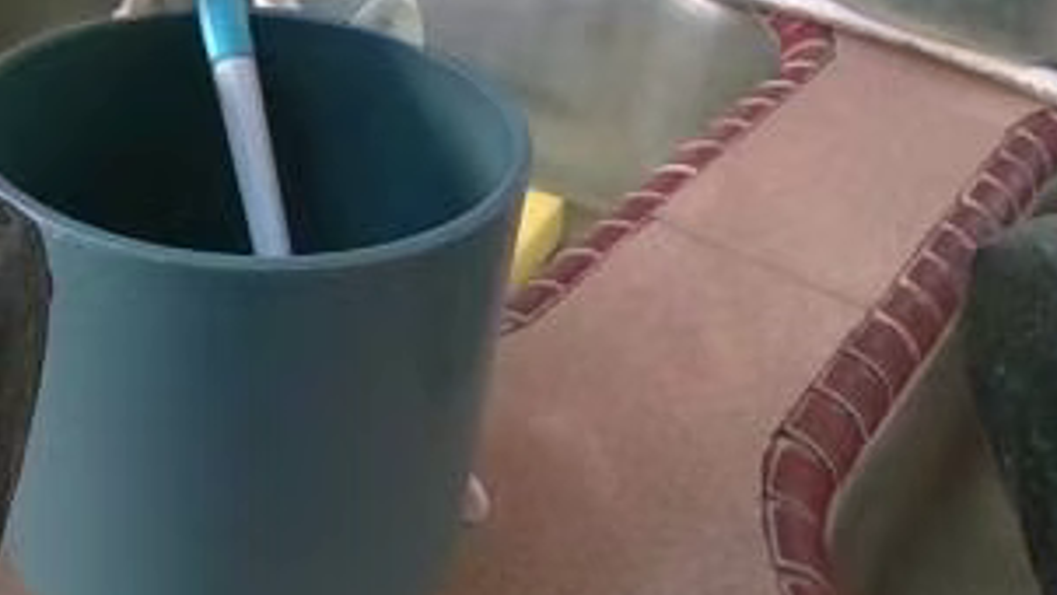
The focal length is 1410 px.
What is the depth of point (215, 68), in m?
0.232
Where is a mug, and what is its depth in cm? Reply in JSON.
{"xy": [257, 421], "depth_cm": 18.7}
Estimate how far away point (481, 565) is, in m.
0.265
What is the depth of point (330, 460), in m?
0.194
